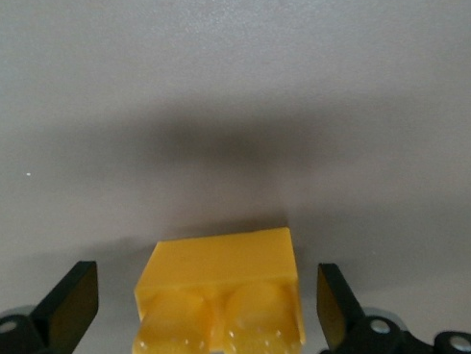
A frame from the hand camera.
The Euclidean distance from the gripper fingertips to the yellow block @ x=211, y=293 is 2.8 cm.
